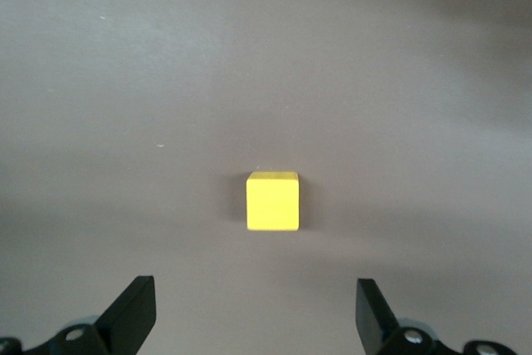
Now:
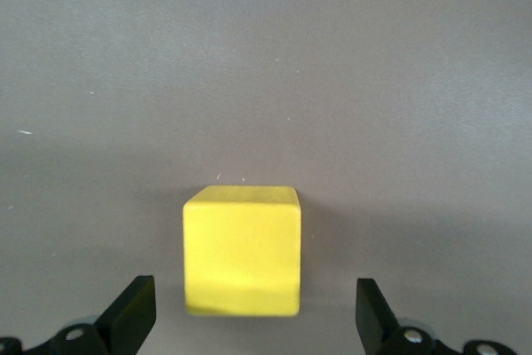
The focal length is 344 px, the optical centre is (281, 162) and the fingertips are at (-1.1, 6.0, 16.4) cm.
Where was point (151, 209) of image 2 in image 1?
[222, 185]
